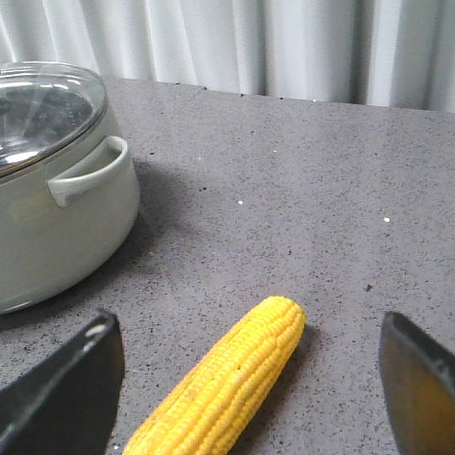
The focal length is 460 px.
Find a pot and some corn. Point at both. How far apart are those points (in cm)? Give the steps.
Pot: at (43, 185), depth ≈ 34.2 cm
Corn: at (201, 419), depth ≈ 26.7 cm
Offset across the image ≈ 18.6 cm
Depth offset = 34.2 - 26.7 = 7.5 cm
Distance = √(offset across the image² + depth offset²) = √(18.6² + 7.5²) = 20.1 cm
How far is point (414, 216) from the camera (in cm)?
45.6
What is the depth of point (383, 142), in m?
0.566
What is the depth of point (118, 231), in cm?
42.4
